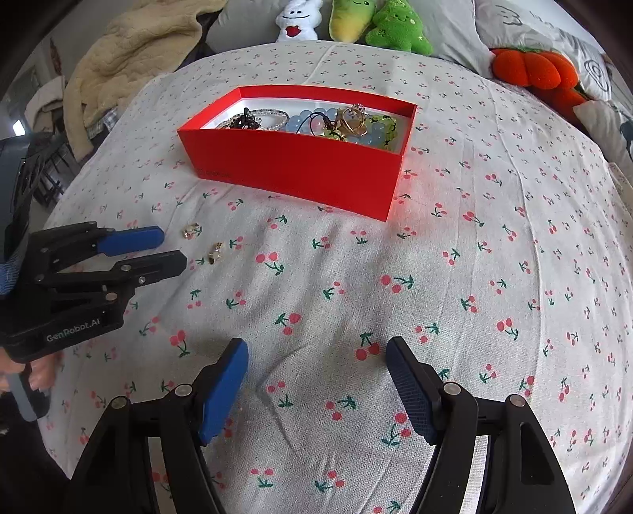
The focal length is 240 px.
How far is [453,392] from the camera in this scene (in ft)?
0.225

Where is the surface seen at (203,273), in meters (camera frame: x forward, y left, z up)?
(0.150, 0.076, 0.003)

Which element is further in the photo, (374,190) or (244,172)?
(244,172)

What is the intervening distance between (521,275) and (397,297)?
3.99 inches

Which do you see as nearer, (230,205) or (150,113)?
(230,205)

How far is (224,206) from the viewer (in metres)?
0.173

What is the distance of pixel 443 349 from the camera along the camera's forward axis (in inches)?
4.58

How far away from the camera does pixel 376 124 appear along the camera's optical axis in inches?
5.97

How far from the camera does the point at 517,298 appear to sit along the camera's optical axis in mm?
123

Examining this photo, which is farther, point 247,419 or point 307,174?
point 307,174

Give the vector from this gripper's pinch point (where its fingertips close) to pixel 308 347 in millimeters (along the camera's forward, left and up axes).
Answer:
(-7, 6, 1)

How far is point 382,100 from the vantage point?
0.157 m

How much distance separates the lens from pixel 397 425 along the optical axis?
9.6 centimetres

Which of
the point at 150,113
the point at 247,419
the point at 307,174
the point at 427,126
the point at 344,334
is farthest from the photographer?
the point at 150,113

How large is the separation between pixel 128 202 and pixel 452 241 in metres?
0.295

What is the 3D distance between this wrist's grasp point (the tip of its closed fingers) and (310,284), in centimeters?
3.5

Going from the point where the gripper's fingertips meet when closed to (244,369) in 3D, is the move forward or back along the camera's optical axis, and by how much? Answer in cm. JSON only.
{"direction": "back", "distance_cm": 2.2}

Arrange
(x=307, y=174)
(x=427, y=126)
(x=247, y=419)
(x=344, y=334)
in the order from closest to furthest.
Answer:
(x=247, y=419) < (x=344, y=334) < (x=307, y=174) < (x=427, y=126)

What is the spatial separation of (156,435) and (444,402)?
0.098 m

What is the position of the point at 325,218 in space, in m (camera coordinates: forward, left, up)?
(0.161, -0.005, 0.041)

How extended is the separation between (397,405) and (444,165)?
202mm

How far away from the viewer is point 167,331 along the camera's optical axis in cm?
12.8

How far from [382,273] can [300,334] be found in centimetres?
5.9

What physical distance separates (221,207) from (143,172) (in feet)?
0.477

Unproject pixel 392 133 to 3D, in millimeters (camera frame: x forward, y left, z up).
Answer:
(148, -54, 105)

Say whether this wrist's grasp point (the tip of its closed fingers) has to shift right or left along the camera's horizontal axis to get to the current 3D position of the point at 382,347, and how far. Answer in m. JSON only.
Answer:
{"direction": "right", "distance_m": 0.032}

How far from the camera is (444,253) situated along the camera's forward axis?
14.2 cm
